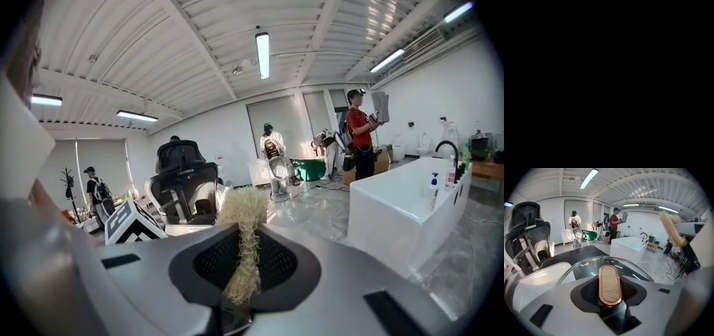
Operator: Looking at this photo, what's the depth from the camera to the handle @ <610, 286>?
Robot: Approximately 0.08 m.
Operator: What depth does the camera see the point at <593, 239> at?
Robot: Approximately 2.97 m.
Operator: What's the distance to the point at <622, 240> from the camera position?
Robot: Approximately 1.28 m.
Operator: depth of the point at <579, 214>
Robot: Approximately 2.38 m.
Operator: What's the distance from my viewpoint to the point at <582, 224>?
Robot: Approximately 2.79 m.
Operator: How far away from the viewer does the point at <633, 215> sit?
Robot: Approximately 3.53 m.
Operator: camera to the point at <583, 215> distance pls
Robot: Approximately 2.56 m.
